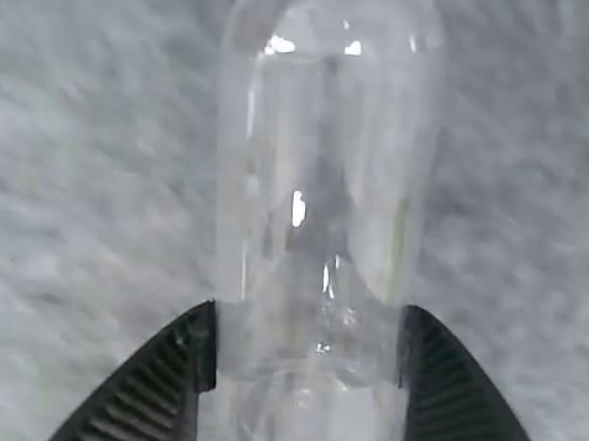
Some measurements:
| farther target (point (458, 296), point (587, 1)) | point (458, 296) |
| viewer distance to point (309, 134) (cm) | 11.2 |
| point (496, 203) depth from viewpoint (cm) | 13.2 |
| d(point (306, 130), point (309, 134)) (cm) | 0.1 |
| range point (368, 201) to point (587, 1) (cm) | 6.3 |
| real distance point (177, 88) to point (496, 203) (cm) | 7.8 |
